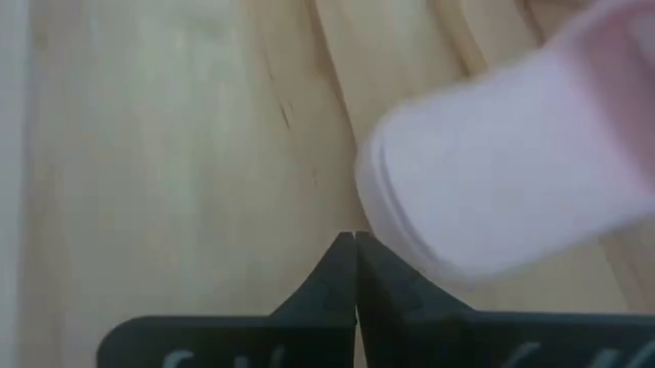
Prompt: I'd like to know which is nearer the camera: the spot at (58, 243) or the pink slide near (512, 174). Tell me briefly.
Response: It looks like the spot at (58, 243) is nearer.

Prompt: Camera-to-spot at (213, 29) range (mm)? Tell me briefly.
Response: About 172 millimeters.

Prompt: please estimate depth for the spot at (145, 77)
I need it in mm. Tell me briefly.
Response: Its depth is about 157 millimeters.

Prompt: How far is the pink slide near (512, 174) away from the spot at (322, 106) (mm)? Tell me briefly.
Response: The distance is about 97 millimeters.

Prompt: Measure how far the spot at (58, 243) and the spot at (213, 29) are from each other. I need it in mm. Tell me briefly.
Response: My estimate is 122 millimeters.

